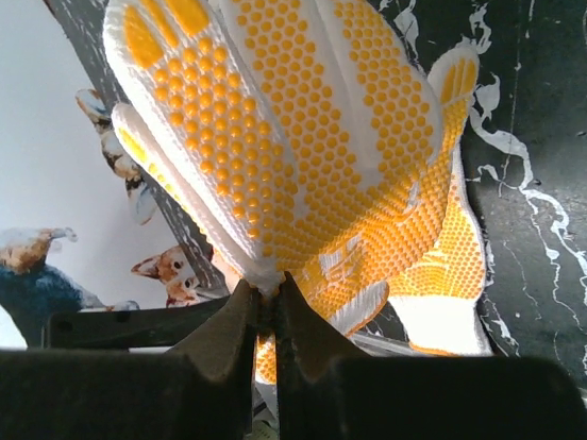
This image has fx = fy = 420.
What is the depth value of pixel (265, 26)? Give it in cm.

11.3 cm.

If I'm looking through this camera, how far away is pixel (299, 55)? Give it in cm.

11.6 cm.

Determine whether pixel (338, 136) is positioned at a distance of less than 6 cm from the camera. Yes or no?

No.

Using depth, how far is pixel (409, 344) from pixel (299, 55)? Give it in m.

0.318 m.

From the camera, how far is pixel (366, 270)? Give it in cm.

15.8 cm.

